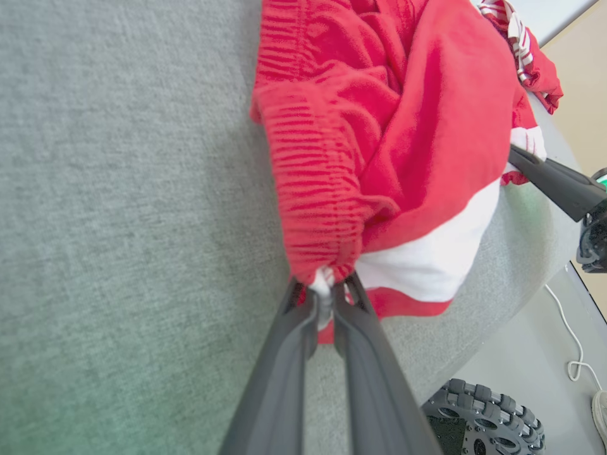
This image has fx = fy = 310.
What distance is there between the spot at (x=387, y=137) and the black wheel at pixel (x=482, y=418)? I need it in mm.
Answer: 434
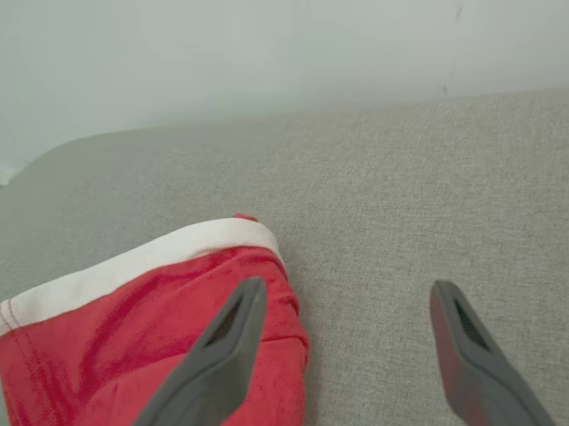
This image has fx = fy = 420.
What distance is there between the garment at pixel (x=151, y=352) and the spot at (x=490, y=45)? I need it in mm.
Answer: 425
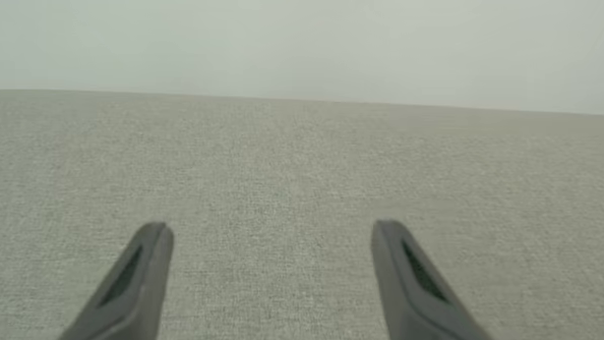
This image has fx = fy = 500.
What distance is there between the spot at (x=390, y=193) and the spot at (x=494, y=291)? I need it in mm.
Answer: 84
